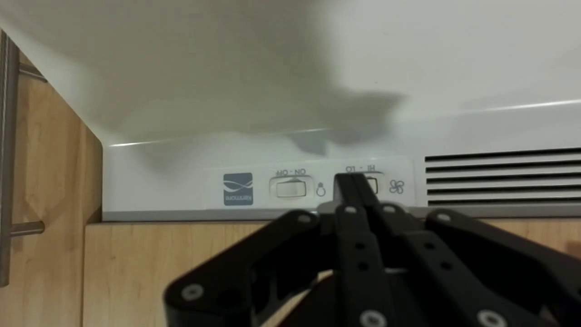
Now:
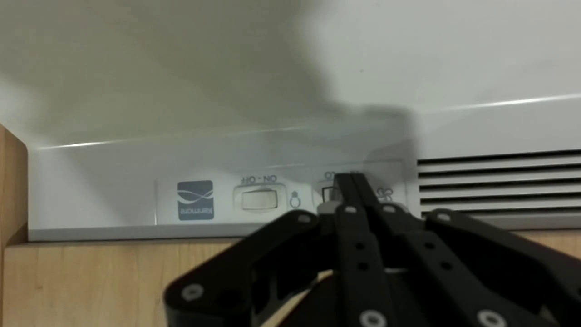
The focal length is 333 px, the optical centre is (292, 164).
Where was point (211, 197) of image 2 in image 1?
[251, 186]
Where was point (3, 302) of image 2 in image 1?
[85, 269]
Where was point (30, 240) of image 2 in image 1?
[103, 220]
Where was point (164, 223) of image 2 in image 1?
[213, 207]
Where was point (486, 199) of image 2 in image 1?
[484, 190]
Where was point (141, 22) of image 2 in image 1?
[205, 49]
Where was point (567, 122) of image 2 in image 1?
[555, 125]
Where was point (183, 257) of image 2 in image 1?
[228, 235]
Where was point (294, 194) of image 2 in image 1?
[320, 185]
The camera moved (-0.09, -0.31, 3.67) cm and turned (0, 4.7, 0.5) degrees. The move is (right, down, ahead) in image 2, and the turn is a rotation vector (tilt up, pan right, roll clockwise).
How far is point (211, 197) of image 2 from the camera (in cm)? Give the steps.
Same point in image 1: (251, 186)
Lens distortion: small
Corrected for the turn = (251, 186) rotated by (0, -4.7, -0.5) degrees = (223, 187)
Parallax in x = 223 - 211 = 12 px
Pixels from centre = 223 - 292 = -69 px
Depth = (focal length * move right - pixels from centre * move ahead) / parallax = (333 * (-0.09) - (-69) * 3.67) / 12 = (-29.97 - (-253.23)) / 12 = 223.26 / 12 = 18.6 cm
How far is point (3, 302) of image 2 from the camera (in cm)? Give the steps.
Same point in image 1: (85, 269)
Lens distortion: small
Corrected for the turn = (85, 269) rotated by (0, -4.7, -0.5) degrees = (46, 277)
Parallax in x = 46 - 3 = 43 px
Pixels from centre = 46 - 292 = -246 px
Depth = (focal length * move right - pixels from centre * move ahead) / parallax = (333 * (-0.09) - (-246) * 3.67) / 43 = (-29.97 - (-902.82)) / 43 = 872.85 / 43 = 20.3 cm
